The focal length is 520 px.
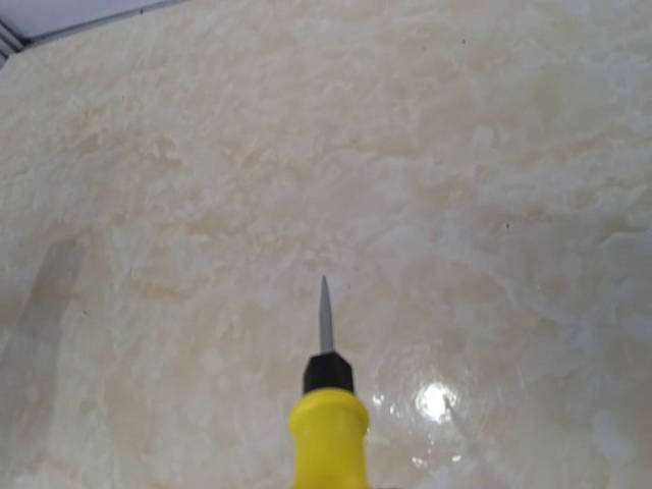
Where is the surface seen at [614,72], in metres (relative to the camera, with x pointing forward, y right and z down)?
(0.293, 0.186, -0.109)

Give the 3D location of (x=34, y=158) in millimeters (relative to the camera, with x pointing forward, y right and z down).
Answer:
(523, -315, -95)

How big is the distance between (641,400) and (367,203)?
7.50 inches

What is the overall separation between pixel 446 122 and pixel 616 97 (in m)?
0.11

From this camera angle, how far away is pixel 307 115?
14.89 inches

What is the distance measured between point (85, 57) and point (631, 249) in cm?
60.3

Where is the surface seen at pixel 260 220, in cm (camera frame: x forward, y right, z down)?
(35.2, -4.1, -1.7)

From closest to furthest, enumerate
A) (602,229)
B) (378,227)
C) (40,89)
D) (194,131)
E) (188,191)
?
(602,229) < (378,227) < (188,191) < (194,131) < (40,89)

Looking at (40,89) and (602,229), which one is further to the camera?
(40,89)

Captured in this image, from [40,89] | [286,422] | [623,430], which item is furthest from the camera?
[40,89]

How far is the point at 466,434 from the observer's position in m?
0.24

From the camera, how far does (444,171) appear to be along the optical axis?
31.2 cm

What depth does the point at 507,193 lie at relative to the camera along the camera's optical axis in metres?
0.29

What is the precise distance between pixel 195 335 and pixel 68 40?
1.680ft

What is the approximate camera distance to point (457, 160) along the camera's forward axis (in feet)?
1.02

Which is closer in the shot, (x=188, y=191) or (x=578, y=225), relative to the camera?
(x=578, y=225)

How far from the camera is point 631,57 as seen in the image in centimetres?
29.3

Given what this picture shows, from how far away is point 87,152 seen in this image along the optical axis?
48.1 cm

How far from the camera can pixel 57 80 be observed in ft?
1.92

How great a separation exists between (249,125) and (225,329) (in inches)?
6.49

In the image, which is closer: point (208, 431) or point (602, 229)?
point (602, 229)

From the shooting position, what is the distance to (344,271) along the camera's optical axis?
0.31m

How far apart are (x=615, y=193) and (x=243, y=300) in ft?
0.76
